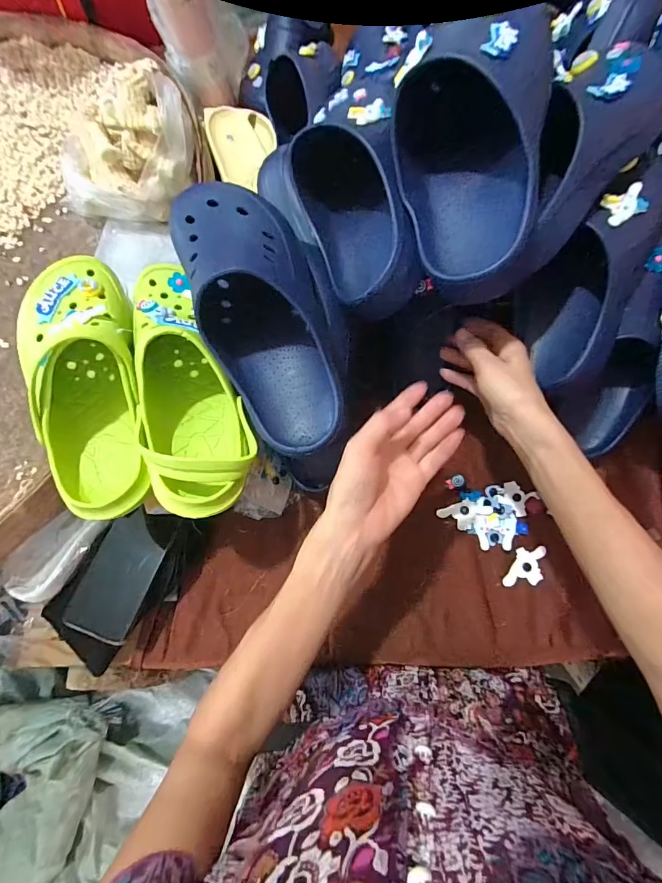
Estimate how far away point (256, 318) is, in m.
0.331
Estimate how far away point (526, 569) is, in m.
0.479
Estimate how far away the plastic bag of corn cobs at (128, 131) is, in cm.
59.6
